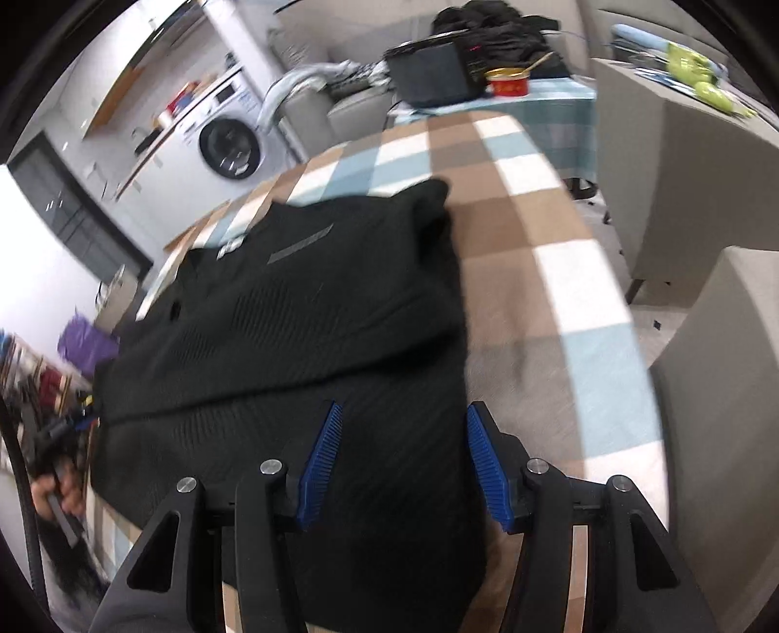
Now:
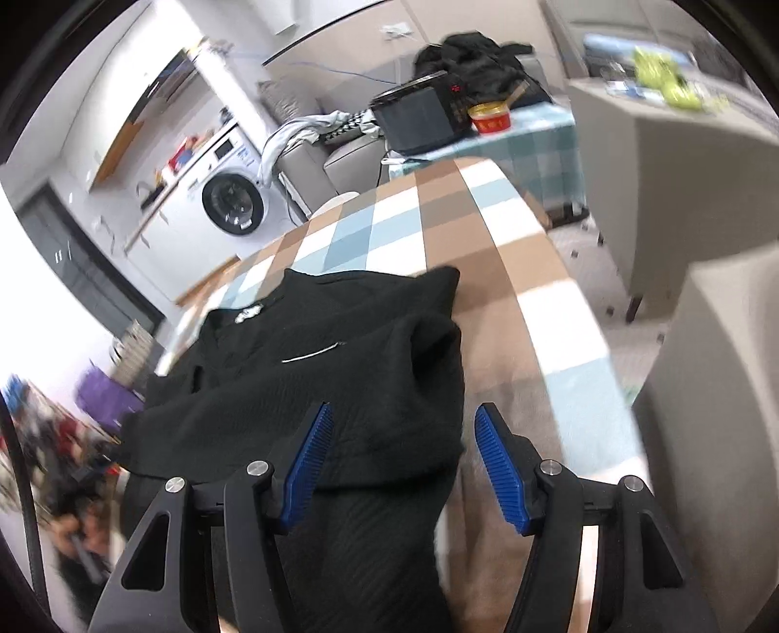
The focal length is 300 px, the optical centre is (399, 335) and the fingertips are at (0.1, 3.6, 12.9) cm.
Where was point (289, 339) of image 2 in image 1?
[274, 266]
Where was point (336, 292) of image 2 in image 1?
[326, 222]
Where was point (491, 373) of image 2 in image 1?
[502, 327]
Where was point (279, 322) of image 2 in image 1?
[263, 251]
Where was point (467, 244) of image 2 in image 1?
[478, 191]
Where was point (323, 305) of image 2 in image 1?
[312, 235]
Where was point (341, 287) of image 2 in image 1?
[332, 216]
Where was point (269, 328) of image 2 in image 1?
[252, 256]
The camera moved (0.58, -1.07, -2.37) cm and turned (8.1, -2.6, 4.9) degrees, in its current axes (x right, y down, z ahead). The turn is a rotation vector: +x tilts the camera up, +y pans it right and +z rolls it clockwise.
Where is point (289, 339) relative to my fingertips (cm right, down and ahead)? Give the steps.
Same point in image 1: (274, 266)
Lens distortion: too large to triangulate
Depth by eye: about 25.4 cm
Right of the camera: about -9.7 cm
Down from the camera: about 0.4 cm
Offset = (right, down, depth) - fingertips = (-9.7, 0.4, 25.4) - (0.1, 3.6, 12.9) = (-9.8, -3.2, 12.5) cm
Between the fingers? no
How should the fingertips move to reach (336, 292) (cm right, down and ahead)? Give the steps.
Same point in image 1: (326, 222)
Lens distortion: too large to triangulate
Depth by eye: about 28.1 cm
Right of the camera = (x - centre x) * depth / focal length = (336 - 399) * 28.1 / 300 = -5.9 cm
Down from the camera = (y - centre y) * depth / focal length = (292 - 335) * 28.1 / 300 = -4.0 cm
Offset = (right, down, depth) - fingertips = (-5.9, -4.0, 28.1) - (0.1, 3.6, 12.9) = (-6.0, -7.6, 15.2) cm
Between the fingers? no
